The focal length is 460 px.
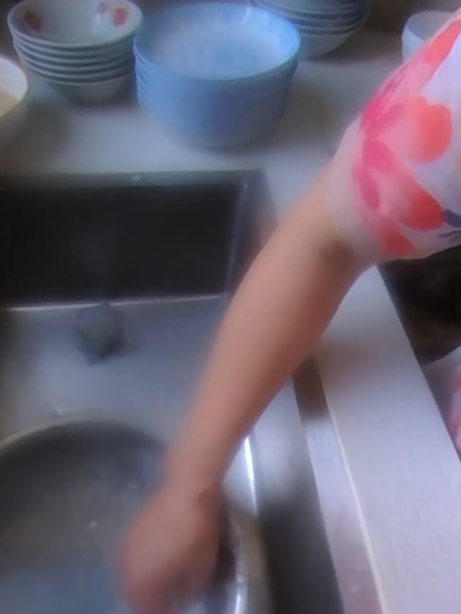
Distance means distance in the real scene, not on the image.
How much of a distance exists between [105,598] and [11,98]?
522 mm

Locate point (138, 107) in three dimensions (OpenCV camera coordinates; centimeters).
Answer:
(-10.8, -23.3, 53.4)

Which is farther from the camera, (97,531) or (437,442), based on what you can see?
(97,531)

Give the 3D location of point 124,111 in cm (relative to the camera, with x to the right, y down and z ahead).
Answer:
(-12.4, -22.9, 53.5)

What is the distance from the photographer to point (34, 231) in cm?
53.8

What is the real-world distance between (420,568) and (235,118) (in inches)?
18.26

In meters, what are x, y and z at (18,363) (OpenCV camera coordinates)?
(-0.269, 0.071, 0.578)

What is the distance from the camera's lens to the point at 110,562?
41.0 centimetres

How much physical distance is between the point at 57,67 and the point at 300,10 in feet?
1.01

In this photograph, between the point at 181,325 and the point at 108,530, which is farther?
the point at 181,325

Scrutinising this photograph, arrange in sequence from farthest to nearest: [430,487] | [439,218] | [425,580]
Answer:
[430,487] → [425,580] → [439,218]

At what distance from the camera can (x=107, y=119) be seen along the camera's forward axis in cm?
53.9

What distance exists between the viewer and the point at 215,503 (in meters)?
0.33

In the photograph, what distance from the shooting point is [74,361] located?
56.0cm

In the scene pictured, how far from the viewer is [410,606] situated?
27.8 centimetres

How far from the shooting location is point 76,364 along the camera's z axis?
55.8 cm

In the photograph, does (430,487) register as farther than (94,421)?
No

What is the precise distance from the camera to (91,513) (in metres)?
0.42

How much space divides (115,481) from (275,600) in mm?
227

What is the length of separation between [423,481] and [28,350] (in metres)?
0.47

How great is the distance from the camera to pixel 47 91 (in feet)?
1.74

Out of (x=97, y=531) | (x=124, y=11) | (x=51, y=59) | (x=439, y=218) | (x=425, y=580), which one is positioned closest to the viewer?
(x=439, y=218)

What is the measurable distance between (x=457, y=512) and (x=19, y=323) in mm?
520
